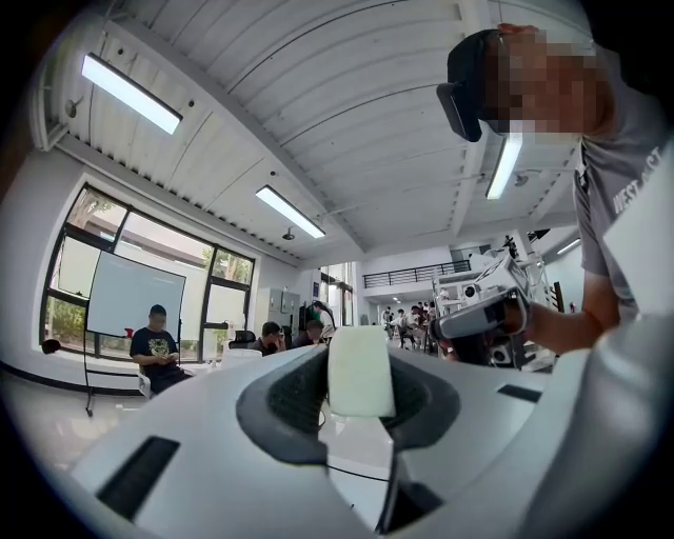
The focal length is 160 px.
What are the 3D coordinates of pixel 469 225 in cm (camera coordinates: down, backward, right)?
(-85.9, -264.6, 262.0)

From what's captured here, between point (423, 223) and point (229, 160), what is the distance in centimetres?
317.0

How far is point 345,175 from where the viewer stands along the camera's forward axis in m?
1.769

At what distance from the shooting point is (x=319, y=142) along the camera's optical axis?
4.426ft

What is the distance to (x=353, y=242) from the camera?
3.021 m

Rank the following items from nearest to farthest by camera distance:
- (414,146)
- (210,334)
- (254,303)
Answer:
(414,146) → (210,334) → (254,303)

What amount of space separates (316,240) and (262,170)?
1.900 m

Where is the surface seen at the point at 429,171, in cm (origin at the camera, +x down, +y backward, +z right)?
(-119.6, -162.4, 109.5)

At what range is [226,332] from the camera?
8.501ft

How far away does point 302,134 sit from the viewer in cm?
124.6

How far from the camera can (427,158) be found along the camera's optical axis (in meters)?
1.460

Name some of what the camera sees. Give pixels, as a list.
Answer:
- block [360, 372]

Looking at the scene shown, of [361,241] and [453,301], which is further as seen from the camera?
[361,241]

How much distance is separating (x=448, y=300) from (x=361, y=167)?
225.6cm

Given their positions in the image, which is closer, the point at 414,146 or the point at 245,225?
the point at 414,146

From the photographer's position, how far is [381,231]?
3.002 metres

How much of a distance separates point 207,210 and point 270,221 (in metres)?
1.102

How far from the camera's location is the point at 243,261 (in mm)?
3210
